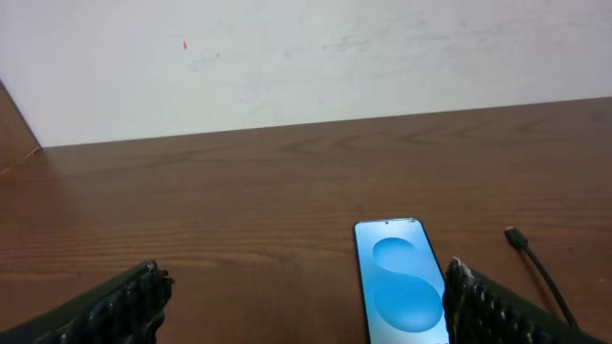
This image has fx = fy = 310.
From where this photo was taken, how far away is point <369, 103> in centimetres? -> 59.8
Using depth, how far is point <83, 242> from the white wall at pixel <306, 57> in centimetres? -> 43.1
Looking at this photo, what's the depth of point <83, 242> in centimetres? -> 37.0
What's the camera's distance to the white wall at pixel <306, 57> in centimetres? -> 55.0
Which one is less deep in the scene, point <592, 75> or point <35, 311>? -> point <35, 311>
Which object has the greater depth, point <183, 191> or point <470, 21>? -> point <470, 21>
